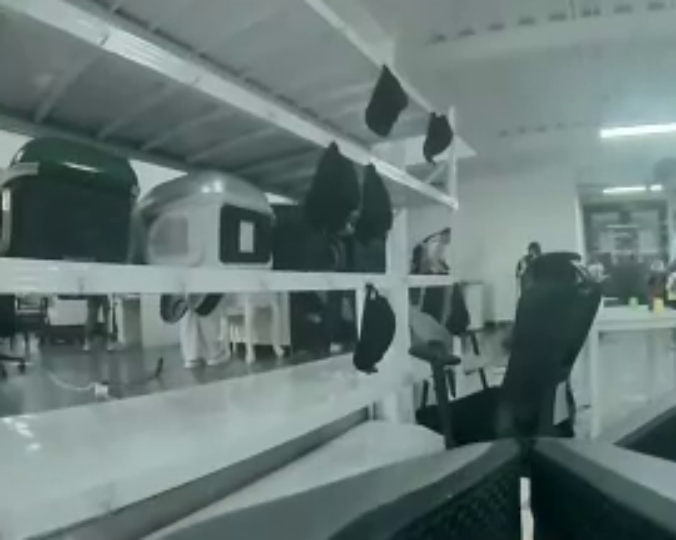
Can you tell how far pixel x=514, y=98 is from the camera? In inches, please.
I'd estimate 126.3in.
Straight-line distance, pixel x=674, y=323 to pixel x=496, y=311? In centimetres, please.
I'd say 353.3cm.
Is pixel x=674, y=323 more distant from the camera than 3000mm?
No
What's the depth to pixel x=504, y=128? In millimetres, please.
Around 3920mm.
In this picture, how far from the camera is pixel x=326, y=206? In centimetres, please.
I'd say 116.1cm.
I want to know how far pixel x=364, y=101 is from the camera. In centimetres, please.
Roughly 176.0cm from the viewpoint.
